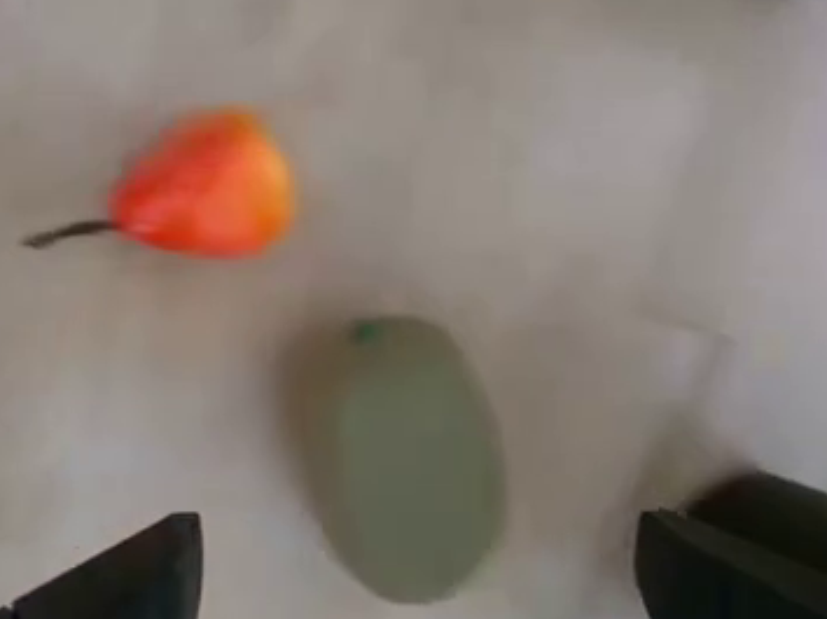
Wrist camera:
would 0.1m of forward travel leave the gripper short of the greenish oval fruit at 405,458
No
